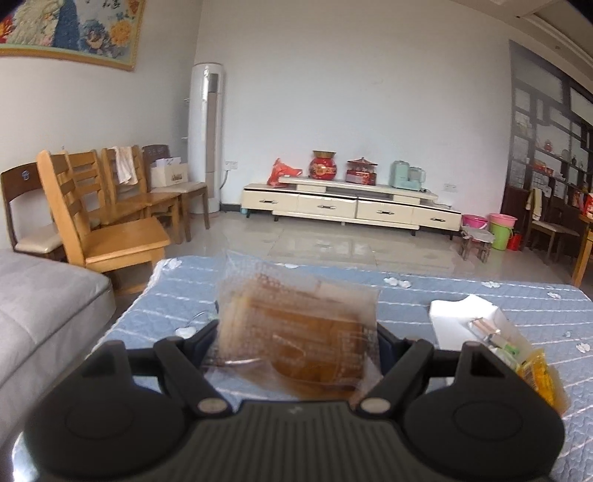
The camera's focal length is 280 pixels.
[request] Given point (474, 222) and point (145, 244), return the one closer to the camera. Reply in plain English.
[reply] Point (145, 244) is closest.
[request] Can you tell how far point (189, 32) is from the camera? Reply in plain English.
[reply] Its depth is about 7.1 ft.
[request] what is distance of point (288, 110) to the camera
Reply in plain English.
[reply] Approximately 8.5 ft.
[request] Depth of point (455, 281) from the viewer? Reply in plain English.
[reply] Point (455, 281) sits about 2.1 ft away.
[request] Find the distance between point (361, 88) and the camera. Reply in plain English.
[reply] 7.9 ft or so.
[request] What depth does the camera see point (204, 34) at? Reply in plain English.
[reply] Maybe 7.6 ft.
